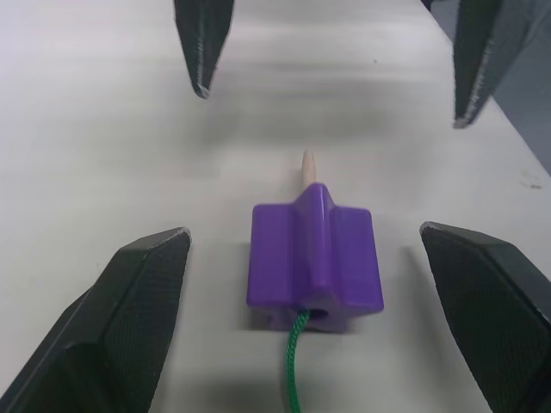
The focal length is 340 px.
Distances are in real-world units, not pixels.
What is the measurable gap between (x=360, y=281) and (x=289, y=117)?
0.299 ft

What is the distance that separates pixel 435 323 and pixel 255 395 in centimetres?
5.4

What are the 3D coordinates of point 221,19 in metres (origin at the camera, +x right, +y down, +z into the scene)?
(-0.017, -0.059, 0.107)

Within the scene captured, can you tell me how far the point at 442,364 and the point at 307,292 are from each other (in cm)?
4.6

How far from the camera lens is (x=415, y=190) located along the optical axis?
0.416ft

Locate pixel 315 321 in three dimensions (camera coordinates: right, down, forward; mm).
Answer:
(10, 30, 88)

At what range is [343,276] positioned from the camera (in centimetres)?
8.1

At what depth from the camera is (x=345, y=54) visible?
186 millimetres

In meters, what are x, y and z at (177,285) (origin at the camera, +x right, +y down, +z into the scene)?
(-0.026, 0.022, 0.091)

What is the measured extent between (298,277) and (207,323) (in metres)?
0.034

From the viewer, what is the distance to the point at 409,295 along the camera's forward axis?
102 mm

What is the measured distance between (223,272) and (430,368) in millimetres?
63

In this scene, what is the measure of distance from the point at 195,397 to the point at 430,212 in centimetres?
9.6

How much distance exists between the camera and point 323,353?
9.1 cm

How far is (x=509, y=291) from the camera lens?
0.063 metres

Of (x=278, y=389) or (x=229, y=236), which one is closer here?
(x=278, y=389)

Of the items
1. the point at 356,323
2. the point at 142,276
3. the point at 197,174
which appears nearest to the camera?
the point at 142,276

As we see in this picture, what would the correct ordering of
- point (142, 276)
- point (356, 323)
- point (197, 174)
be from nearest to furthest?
1. point (142, 276)
2. point (356, 323)
3. point (197, 174)

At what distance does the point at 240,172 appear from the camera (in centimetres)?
13.1

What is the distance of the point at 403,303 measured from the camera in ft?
0.329

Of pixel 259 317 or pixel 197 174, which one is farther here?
pixel 197 174

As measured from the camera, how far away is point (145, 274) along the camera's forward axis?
0.069 metres
